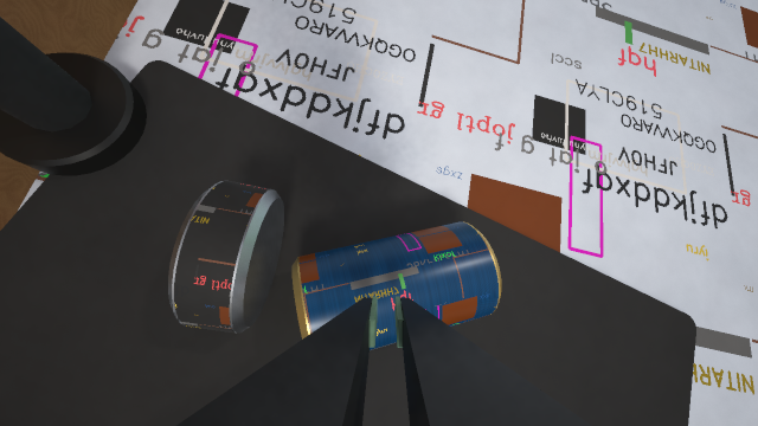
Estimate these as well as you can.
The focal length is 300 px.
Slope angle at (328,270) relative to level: 35°
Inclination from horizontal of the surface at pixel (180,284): 29°
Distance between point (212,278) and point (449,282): 123 mm
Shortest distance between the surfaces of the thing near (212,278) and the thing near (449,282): 15 mm
